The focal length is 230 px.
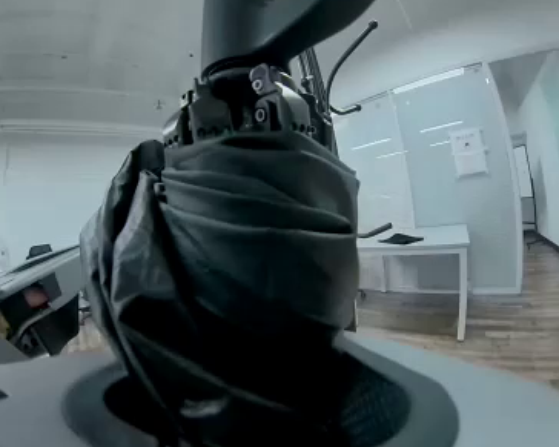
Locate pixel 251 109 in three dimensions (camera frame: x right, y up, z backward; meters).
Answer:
(-0.011, 0.045, -0.086)

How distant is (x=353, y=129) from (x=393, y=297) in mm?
2176

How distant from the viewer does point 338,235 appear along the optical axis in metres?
0.087

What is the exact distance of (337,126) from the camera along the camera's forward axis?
3.007 m

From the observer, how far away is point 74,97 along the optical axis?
2439 millimetres

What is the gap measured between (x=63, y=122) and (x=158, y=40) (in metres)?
1.883

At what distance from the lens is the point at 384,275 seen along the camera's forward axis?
2.894m

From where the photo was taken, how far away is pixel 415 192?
8.264ft

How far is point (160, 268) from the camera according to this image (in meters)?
0.068

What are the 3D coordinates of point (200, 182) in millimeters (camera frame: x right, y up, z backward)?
(-27, 14, -76)

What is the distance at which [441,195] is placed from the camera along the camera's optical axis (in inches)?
92.18

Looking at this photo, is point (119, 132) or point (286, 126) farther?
point (119, 132)

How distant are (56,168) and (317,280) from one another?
165.91 inches

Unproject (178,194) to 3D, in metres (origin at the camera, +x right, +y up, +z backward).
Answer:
(-0.035, 0.010, -0.076)

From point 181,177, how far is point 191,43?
4.010 meters

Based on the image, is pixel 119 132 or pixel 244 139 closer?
pixel 244 139

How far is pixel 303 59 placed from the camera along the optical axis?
55.8 cm

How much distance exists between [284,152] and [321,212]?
0.082ft

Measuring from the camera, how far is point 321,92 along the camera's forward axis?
0.553m

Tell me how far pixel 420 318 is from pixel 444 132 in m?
1.966

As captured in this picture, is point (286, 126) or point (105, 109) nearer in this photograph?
point (286, 126)
